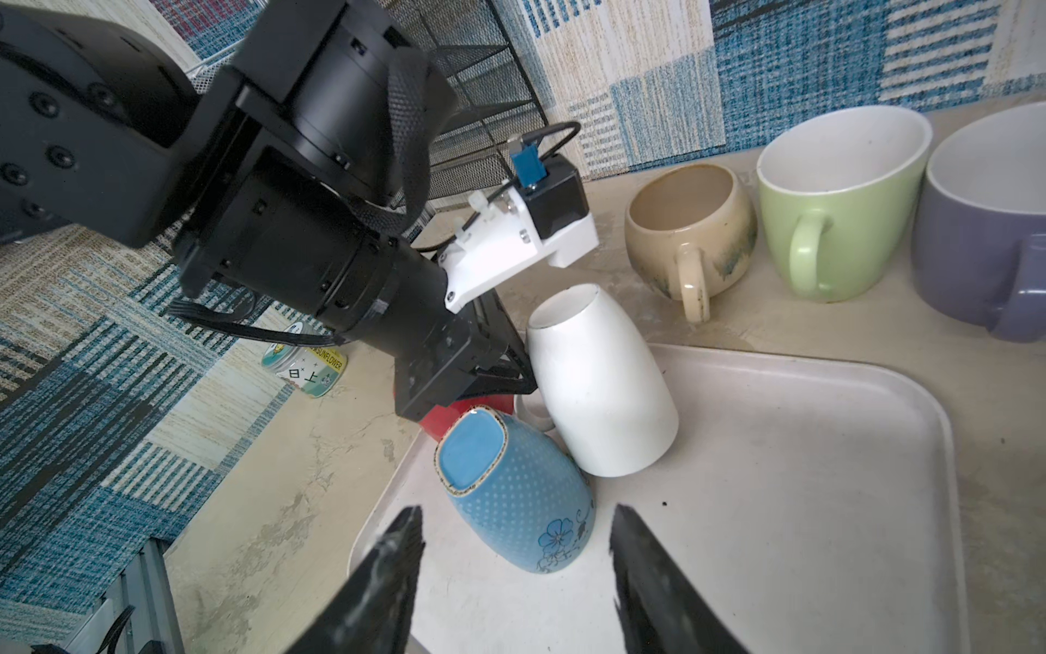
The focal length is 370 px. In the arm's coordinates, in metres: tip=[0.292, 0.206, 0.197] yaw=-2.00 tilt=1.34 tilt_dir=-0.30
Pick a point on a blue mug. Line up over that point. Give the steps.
Blue mug: pixel (510, 487)
Going straight down, the gripper lands: below the picture
Offset right in the picture ~ -0.056 m
Offset up in the picture ~ 0.064 m
Picture right, in the arm's axes = (cos(yaw), sin(yaw)) = (cos(-2.00), sin(-2.00)) = (-0.416, -0.909)
Picture up, in the arm's axes = (-sin(yaw), cos(yaw)) = (0.909, -0.416)
Move = offset right * picture right + offset up * picture up = -0.056 * (-0.416, -0.909) + 0.064 * (0.909, -0.416) = (0.081, 0.024) m
Goal = tip + move = (0.292, 0.206) + (0.081, 0.024) = (0.373, 0.230) m
Length of the move = sqrt(0.081**2 + 0.024**2) = 0.084 m
Lined up before moving (within 0.02 m)? 0.084 >= 0.02, so no
